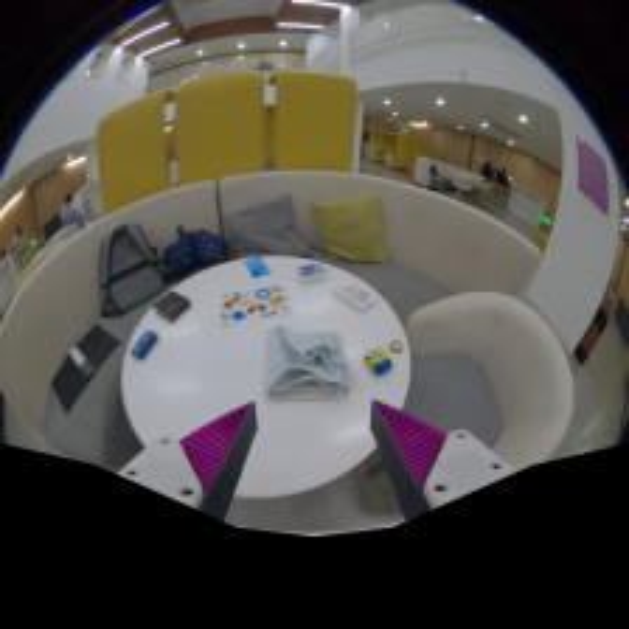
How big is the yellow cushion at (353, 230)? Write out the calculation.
Actual size ~ 36.4 cm
Opposite edges: (321, 234), (383, 227)
Size in the image = sqrt((383 - 321)**2 + (234 - 227)**2) = 62 px
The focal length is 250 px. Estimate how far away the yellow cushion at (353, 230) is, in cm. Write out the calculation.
Depth = focal length * actual size / size in the image = 250 * 36.4 / 62 = 146.8 cm
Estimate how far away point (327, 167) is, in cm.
145.8
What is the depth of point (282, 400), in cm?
50.7
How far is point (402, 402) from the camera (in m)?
0.508
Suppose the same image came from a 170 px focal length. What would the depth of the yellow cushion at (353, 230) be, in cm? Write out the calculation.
Depth = focal length * actual size / size in the image = 170 * 36.4 / 62 = 99.8 cm
